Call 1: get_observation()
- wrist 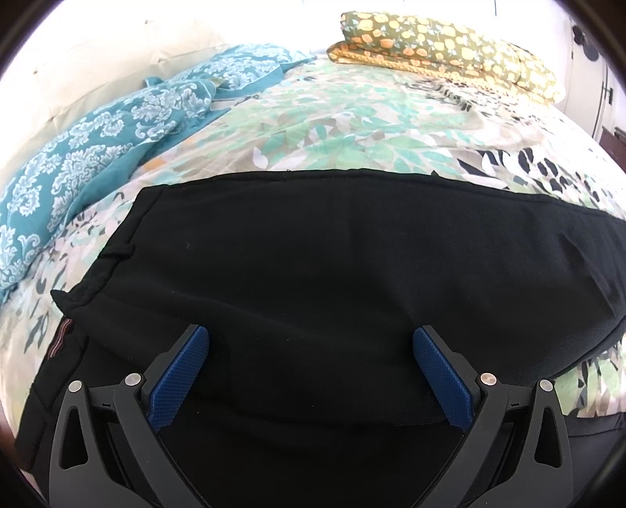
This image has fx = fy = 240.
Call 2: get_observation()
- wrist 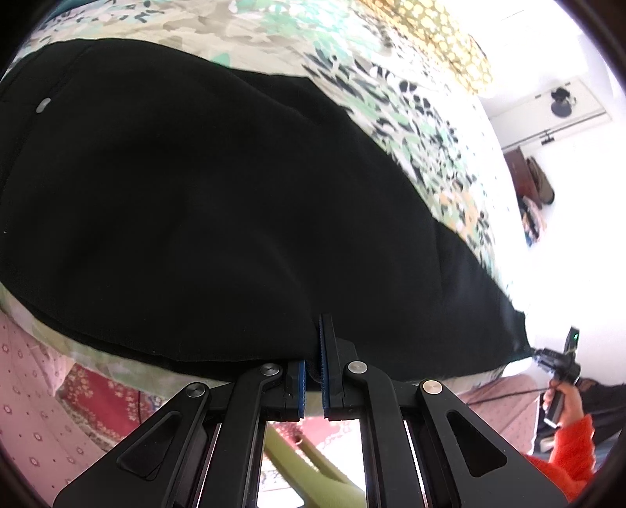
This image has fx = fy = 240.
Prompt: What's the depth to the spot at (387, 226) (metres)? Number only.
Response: 0.201

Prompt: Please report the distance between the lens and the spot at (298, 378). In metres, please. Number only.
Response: 0.076

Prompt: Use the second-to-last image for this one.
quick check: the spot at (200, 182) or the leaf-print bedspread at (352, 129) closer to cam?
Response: spot at (200, 182)

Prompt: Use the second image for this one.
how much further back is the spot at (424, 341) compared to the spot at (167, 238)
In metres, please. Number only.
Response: 0.094

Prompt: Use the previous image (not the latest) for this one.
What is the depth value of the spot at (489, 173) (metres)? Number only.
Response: 0.213

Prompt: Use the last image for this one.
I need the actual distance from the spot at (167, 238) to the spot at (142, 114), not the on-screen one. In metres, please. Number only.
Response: 0.088

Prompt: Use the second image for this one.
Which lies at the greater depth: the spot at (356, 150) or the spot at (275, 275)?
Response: spot at (356, 150)

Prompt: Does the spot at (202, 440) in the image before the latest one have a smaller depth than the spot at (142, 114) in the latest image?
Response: Yes.

